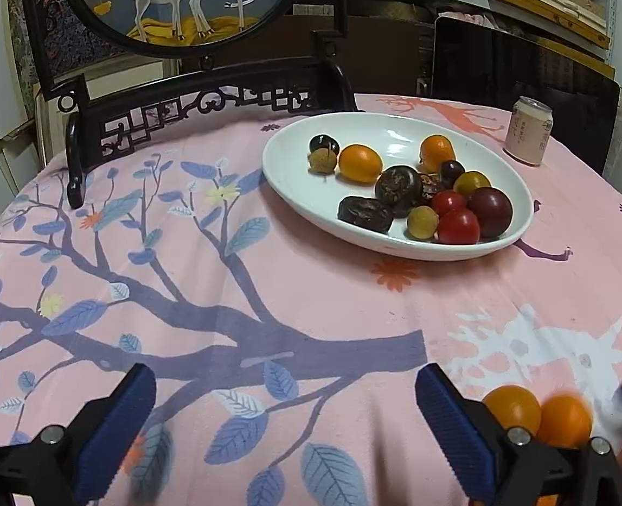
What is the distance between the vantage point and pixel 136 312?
0.644 feet

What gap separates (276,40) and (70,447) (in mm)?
1192

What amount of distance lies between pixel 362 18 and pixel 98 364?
1180 mm

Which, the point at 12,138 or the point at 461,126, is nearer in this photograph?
the point at 461,126

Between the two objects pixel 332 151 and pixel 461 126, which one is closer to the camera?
pixel 332 151

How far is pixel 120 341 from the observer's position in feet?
0.59

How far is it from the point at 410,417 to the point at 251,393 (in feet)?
0.28

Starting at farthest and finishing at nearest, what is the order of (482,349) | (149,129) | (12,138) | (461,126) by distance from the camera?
1. (12,138)
2. (461,126)
3. (149,129)
4. (482,349)

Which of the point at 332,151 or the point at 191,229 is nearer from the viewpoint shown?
the point at 191,229

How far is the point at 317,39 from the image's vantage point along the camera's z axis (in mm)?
397

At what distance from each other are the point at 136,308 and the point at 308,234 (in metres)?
0.14

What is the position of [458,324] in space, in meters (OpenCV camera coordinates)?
(0.096, 0.044, 0.197)

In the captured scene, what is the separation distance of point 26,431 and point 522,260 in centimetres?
38.6

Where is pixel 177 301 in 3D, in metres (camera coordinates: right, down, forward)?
(-0.088, 0.031, 0.205)

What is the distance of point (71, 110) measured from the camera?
0.30 metres

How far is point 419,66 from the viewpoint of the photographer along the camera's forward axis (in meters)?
1.01

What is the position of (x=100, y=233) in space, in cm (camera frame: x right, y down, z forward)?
(-19.2, -2.0, 26.1)

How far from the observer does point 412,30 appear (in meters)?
0.93

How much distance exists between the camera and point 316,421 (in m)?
0.15

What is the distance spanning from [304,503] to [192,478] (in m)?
0.05

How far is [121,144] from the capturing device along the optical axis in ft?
1.19

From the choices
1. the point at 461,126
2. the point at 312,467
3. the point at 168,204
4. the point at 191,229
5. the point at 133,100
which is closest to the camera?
the point at 312,467

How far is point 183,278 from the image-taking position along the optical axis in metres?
0.22
